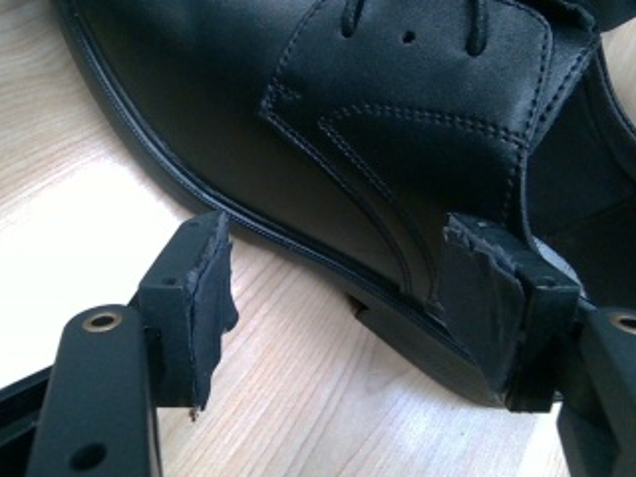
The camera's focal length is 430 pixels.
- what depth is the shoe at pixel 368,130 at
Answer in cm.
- 10.5 cm
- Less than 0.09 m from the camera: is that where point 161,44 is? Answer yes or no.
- no
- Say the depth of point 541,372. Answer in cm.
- 7.8 cm
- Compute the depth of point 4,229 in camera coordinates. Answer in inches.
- 5.5 in
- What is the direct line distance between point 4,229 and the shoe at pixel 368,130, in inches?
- 4.9 in
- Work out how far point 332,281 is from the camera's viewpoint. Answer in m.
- 0.168 m
